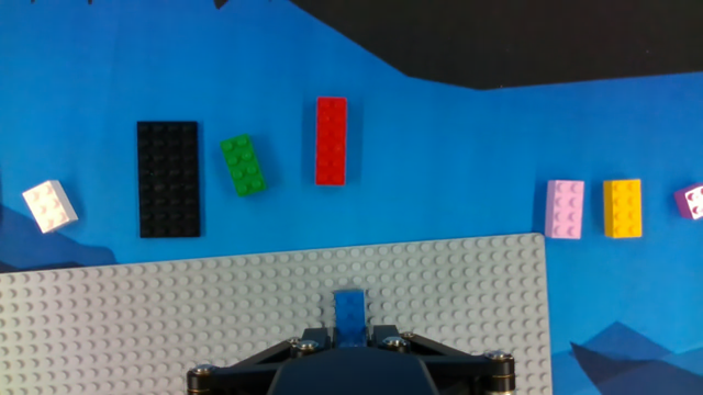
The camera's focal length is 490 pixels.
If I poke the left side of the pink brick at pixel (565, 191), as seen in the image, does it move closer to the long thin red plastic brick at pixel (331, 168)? no
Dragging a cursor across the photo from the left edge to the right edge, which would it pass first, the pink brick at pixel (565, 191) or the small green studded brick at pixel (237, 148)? the small green studded brick
